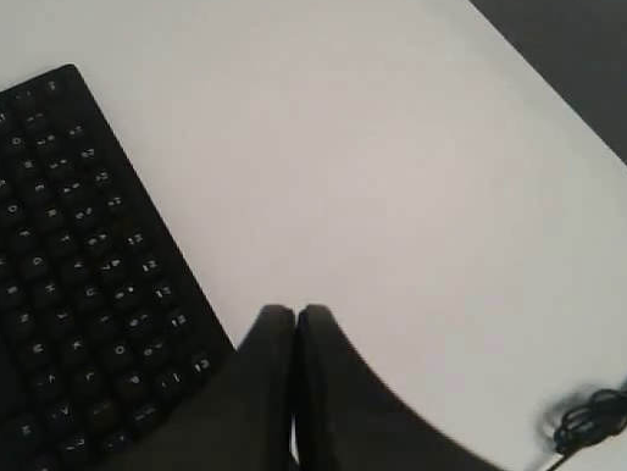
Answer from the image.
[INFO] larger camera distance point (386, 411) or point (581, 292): Point (581, 292)
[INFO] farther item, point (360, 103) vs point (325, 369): Point (360, 103)
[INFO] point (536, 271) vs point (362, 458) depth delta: 32.6 centimetres
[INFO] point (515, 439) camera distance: 35.3 centimetres
